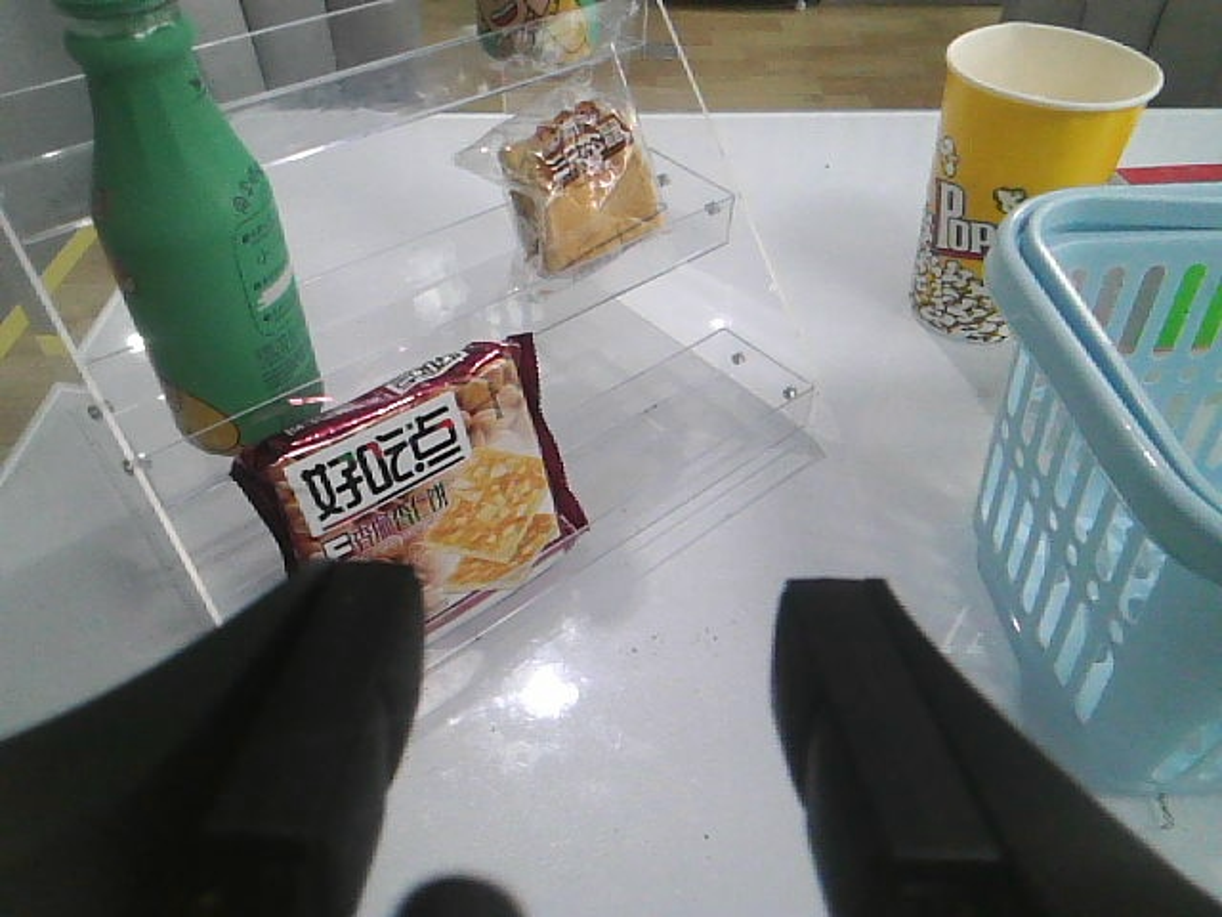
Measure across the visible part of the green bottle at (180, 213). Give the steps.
Real span ≈ 6.3 cm
Edges: (101, 240), (267, 185)
Span in pixels = √((267 - 101)² + (240 - 185)²) = 175 px
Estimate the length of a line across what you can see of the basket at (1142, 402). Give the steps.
Real span ≈ 25.7 cm
Edges: (1097, 188), (1097, 782)
Span in pixels = 782 - 188 = 594 px
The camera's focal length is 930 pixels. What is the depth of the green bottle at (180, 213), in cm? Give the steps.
Distance from the camera = focal length × real span / span in pixels = 930 × 6.3 / 175 = 33.5 cm
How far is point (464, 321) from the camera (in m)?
0.455
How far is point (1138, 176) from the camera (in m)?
0.630
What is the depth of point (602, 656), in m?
0.458
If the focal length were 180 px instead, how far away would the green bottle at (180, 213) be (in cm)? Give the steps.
Distance from the camera = focal length × real span / span in pixels = 180 × 6.3 / 175 = 6.5 cm
